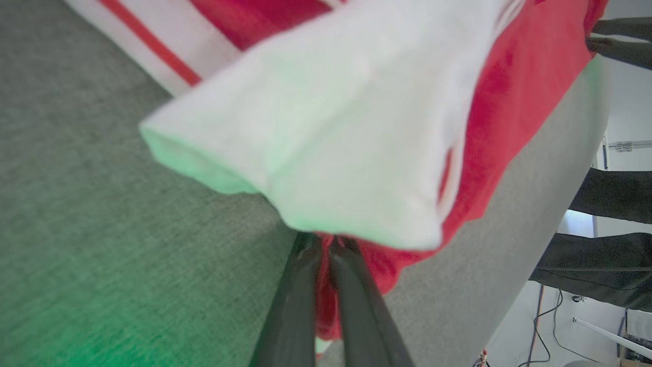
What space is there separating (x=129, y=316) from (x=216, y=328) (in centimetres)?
2.6

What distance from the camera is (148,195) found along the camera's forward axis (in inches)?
2.86

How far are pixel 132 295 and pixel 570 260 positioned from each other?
90.1 centimetres

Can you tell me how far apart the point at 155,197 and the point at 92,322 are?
0.039 meters

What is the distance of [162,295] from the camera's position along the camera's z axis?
0.247 ft

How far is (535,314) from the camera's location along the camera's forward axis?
52.00 inches

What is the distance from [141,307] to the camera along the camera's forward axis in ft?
0.239

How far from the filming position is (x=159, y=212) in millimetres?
74

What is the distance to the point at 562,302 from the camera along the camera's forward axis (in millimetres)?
1455

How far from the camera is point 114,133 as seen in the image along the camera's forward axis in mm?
69

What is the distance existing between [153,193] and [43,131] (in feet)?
0.101

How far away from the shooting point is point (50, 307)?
0.206 ft

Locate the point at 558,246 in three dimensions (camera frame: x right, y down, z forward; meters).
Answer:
(0.633, 0.192, 0.652)

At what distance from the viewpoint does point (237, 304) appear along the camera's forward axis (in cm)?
8.8

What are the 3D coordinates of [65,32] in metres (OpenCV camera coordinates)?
(-0.070, -0.039, 0.064)

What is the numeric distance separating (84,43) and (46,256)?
0.059 metres

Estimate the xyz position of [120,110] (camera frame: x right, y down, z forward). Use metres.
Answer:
(-0.058, -0.019, 0.070)

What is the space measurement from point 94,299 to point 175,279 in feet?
0.069
